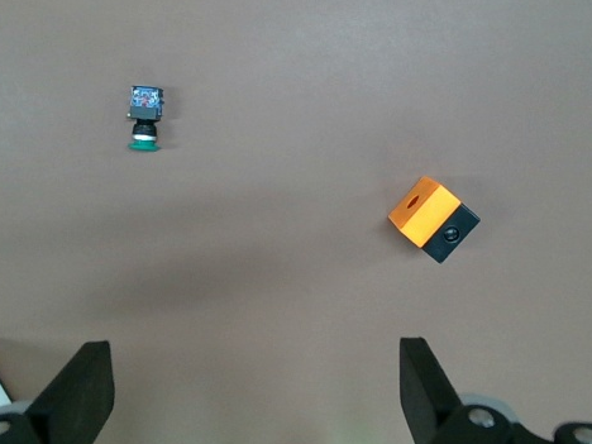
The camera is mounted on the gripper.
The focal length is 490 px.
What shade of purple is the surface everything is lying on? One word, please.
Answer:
Grey
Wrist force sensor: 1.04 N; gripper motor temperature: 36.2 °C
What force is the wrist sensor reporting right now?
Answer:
The wrist force sensor reads 1.04 N.
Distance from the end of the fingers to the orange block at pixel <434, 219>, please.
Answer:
442 millimeters.
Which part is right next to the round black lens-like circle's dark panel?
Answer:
The dark panel is joined to the side of an orange block.
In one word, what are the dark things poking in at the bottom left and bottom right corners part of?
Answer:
Gripper
